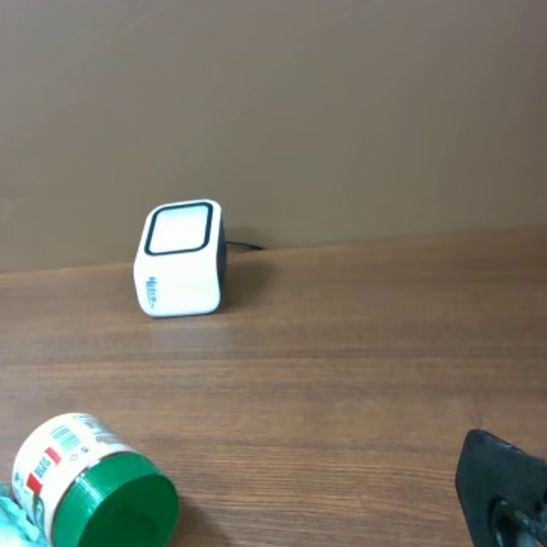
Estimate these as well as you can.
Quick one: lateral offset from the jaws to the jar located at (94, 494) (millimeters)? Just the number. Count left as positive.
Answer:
62
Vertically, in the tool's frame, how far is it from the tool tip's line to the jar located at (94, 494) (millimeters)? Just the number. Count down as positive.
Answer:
127
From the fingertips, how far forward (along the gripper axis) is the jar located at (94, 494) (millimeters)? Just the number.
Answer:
100
